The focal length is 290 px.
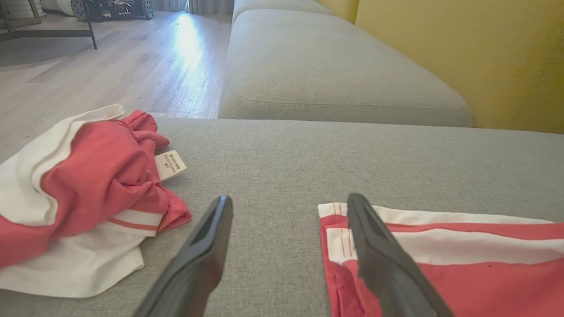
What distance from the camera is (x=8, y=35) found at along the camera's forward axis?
188.6cm

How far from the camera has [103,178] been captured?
7.07 inches

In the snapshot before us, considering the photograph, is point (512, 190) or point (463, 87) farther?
point (463, 87)

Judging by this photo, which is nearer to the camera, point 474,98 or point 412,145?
point 412,145

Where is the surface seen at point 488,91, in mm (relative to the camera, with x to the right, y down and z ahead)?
(472, -153, 655)

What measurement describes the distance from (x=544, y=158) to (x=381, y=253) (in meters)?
0.43

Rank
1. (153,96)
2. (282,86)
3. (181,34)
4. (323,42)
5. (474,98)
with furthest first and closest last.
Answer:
(181,34) → (153,96) → (323,42) → (474,98) → (282,86)

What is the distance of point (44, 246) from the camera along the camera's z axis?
17.4 centimetres

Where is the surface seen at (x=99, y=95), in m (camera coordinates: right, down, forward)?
(-0.829, -0.287, 1.339)

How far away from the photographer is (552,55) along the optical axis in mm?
537

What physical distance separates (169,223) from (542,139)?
0.53 meters

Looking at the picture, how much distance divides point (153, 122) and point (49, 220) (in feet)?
0.57

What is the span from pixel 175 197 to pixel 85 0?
9.768 ft

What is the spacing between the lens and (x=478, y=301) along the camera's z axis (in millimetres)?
170

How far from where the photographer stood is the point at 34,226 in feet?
0.56

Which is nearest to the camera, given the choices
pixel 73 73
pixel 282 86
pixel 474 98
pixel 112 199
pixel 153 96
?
pixel 112 199

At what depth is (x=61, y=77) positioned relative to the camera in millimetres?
1500

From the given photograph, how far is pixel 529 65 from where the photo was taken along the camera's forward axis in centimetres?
56.9

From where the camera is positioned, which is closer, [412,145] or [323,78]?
[412,145]

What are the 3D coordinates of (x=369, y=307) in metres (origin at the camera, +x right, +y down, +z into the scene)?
(0.053, 0.089, 0.166)

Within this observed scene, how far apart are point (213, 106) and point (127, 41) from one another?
1296 mm

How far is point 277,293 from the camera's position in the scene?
18.4 centimetres

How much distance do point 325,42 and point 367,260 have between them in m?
0.90
